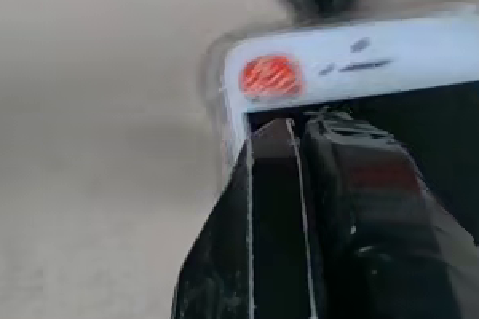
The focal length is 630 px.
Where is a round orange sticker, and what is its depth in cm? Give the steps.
Position in the image: (273, 77)
Edges: (240, 76), (300, 76)
Size in pixels = 300 - 240 = 60 px
Actual size ≈ 1.1 cm
Distance from the camera = focal length * actual size / size in pixels = 630 * 1.1 / 60 = 11.6 cm
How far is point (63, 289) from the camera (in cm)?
10.6
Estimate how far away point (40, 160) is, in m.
0.114
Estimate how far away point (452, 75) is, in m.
0.117
